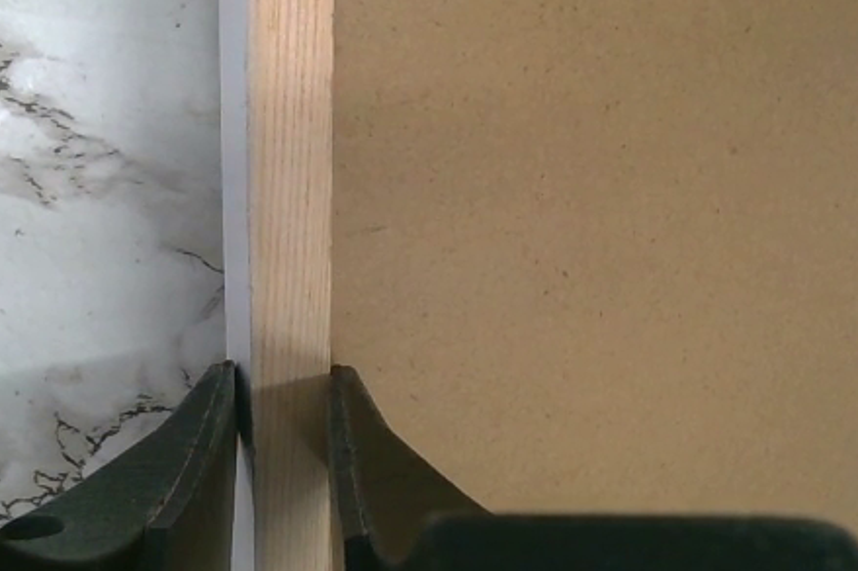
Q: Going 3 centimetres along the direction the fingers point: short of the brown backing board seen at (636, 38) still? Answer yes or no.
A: yes
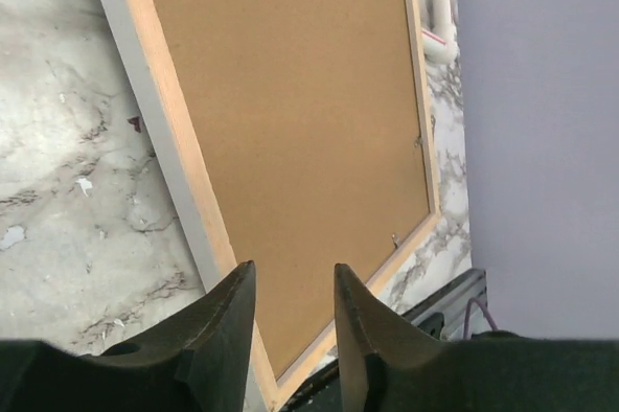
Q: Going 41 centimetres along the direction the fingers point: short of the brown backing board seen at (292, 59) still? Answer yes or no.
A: no
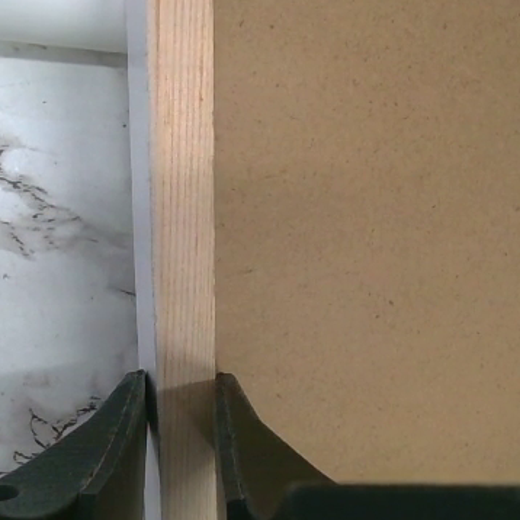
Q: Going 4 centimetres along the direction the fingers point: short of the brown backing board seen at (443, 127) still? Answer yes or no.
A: yes
